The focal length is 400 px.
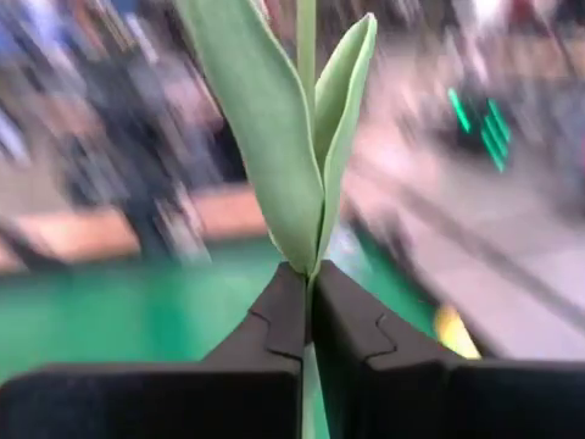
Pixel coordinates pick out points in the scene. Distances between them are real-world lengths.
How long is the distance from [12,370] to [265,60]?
55.2cm

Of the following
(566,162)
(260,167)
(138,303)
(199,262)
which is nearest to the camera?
(260,167)

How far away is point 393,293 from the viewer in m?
0.602

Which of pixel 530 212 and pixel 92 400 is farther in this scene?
pixel 530 212

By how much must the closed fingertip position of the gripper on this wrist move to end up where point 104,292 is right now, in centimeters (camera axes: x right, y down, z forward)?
(-30.1, 9.7, 49.6)

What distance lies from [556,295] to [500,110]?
193.2 cm

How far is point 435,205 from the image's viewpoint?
9.580 feet

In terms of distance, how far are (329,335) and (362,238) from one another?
663 mm

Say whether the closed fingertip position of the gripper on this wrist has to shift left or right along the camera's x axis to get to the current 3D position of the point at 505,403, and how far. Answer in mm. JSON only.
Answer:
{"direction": "right", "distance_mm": 17}

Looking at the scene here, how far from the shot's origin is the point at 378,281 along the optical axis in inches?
24.81

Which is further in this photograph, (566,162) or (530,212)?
(566,162)

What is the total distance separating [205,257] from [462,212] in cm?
249.2

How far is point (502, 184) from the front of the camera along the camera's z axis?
10.618 feet

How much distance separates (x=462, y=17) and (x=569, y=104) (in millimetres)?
1085

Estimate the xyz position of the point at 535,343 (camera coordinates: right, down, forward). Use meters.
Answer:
(1.008, 0.515, 1.729)

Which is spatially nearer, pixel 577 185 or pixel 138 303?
pixel 138 303

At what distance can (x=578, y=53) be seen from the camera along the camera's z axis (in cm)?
303.6

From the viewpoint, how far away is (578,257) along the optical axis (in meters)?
2.303

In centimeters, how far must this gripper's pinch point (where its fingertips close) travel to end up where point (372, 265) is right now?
57.6

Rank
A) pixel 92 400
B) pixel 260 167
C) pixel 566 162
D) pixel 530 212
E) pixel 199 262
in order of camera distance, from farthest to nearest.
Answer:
pixel 566 162 → pixel 530 212 → pixel 199 262 → pixel 260 167 → pixel 92 400

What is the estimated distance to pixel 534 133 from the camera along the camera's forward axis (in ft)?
10.793

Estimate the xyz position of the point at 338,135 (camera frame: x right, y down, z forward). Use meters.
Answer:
(0.012, -0.022, 0.105)

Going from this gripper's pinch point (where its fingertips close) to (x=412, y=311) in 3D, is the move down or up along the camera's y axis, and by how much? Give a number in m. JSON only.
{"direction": "down", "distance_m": 0.110}

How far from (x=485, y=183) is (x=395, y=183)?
69.6 cm

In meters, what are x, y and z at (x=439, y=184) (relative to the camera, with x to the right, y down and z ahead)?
(1.150, -0.276, 3.224)

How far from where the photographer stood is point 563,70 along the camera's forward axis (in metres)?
3.114

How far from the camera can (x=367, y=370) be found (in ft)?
0.202
